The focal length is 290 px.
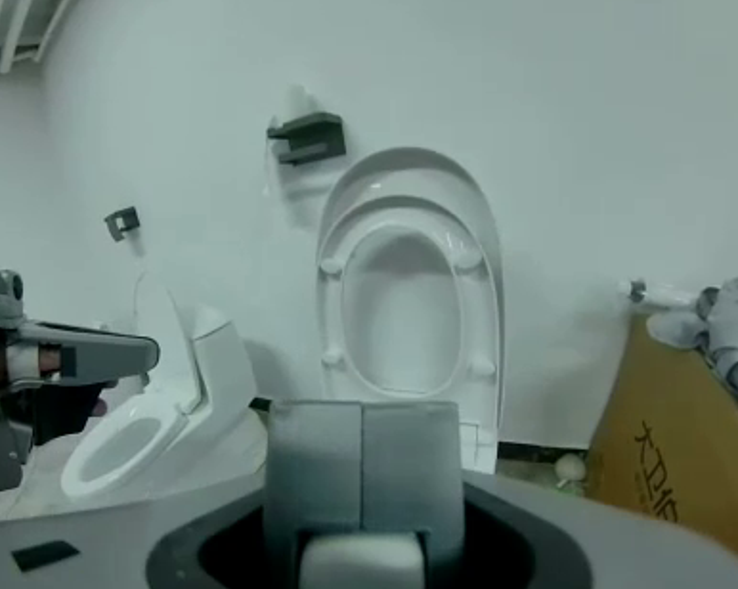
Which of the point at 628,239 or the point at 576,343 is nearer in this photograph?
the point at 628,239

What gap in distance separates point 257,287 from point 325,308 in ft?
1.877

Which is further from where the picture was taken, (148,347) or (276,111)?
(276,111)

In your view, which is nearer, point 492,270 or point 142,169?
point 492,270

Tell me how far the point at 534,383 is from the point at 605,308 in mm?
291

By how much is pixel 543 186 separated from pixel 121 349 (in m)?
0.758

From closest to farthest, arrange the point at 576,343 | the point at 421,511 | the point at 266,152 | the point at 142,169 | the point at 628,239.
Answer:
1. the point at 421,511
2. the point at 628,239
3. the point at 576,343
4. the point at 266,152
5. the point at 142,169

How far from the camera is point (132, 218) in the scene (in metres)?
1.199

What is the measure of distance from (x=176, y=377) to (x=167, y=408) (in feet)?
0.361

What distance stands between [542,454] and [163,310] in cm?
136.1

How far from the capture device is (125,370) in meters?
0.164

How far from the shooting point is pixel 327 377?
0.625m

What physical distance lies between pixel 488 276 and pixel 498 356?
141 mm

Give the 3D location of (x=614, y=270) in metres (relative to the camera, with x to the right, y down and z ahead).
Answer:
(0.583, -0.071, 0.570)

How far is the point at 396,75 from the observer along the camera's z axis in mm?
610

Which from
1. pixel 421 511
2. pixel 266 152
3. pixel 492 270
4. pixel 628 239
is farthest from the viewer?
pixel 266 152

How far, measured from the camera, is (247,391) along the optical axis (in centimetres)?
95.8

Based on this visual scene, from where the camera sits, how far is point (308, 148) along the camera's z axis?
681 millimetres

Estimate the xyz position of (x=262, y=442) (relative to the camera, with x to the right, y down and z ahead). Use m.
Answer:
(-0.449, 0.616, 1.069)

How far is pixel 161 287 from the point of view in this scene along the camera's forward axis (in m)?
0.798

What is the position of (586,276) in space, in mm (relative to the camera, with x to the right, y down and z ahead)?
(523, -55, 607)

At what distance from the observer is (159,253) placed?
1.222 metres

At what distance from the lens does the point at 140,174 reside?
3.564 ft
